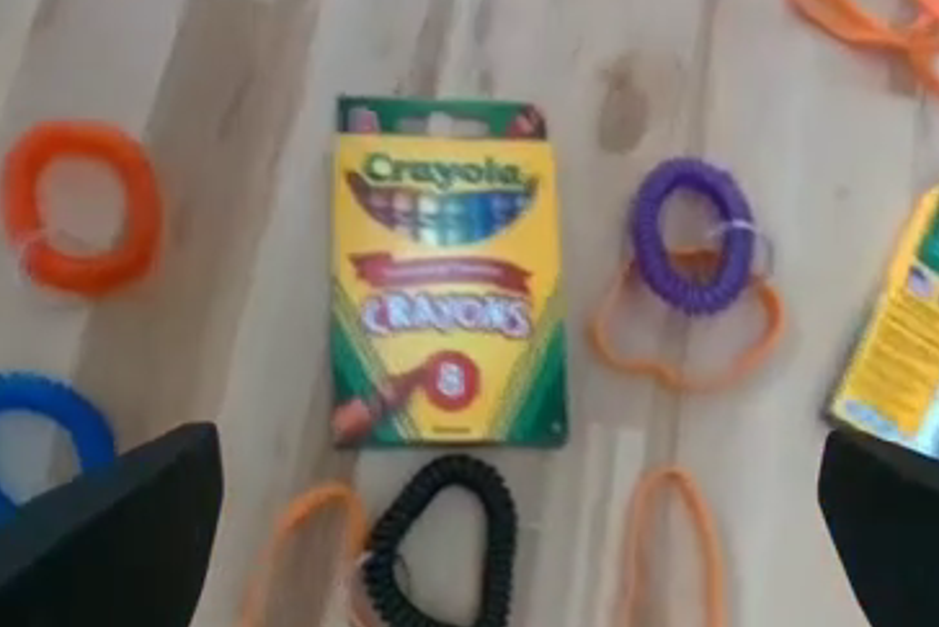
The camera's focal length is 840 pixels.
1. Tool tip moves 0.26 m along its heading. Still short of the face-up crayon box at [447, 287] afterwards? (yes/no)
No
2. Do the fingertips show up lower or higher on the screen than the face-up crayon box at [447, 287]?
The fingertips are lower in the image.
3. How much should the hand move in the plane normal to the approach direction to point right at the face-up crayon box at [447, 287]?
Move the gripper 0.4 in to the left and 0.8 in down.
